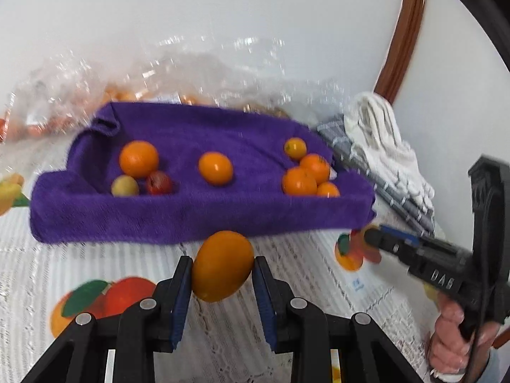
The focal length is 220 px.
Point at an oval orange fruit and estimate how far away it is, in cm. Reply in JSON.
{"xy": [221, 265], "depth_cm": 10.6}
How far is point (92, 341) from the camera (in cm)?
5.5
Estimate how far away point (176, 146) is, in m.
0.26
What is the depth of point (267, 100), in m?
0.35
